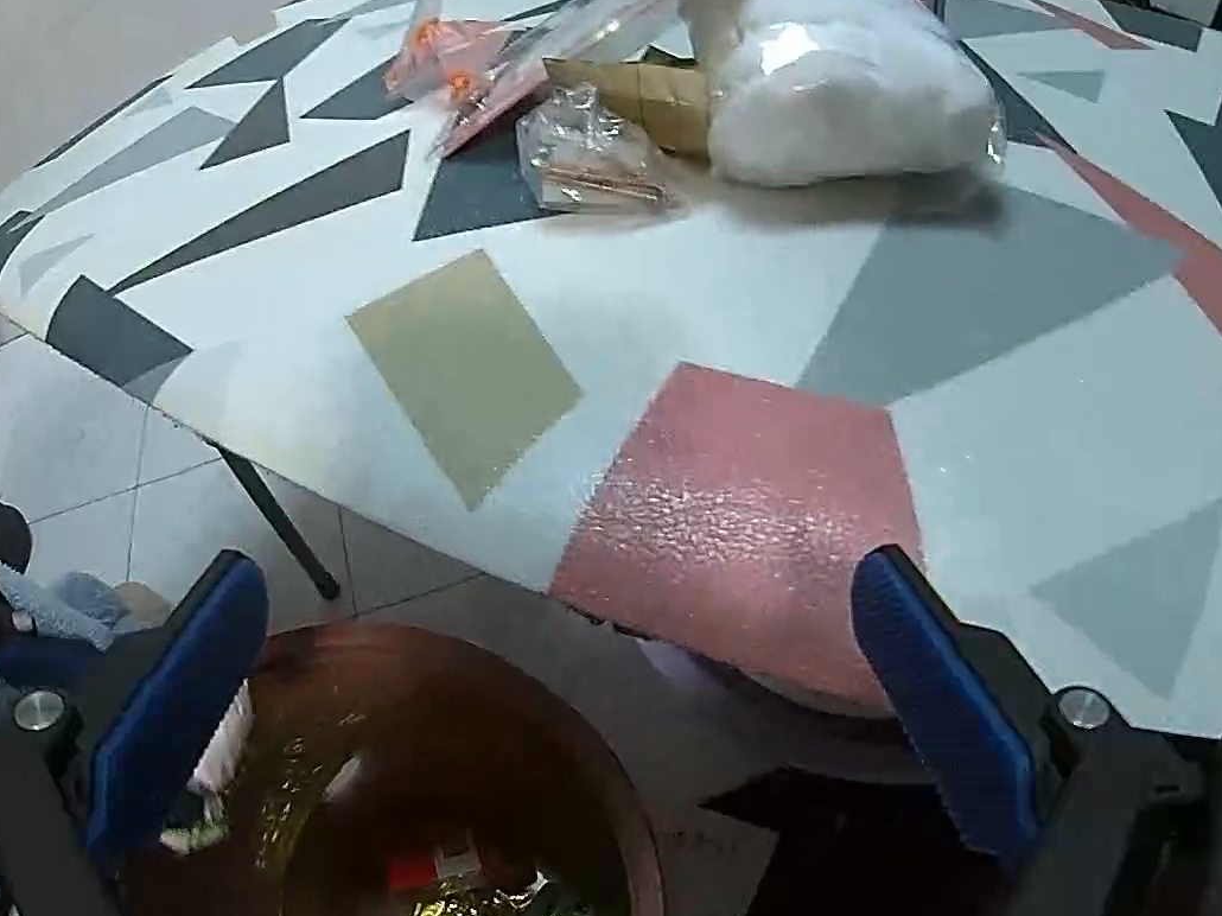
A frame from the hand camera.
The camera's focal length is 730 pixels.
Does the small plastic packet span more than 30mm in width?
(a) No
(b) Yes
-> (b) Yes
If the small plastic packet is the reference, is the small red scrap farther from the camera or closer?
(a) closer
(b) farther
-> (b) farther
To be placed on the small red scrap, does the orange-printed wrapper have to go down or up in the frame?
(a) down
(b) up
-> (a) down
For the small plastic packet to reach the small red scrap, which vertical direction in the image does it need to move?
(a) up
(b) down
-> (b) down
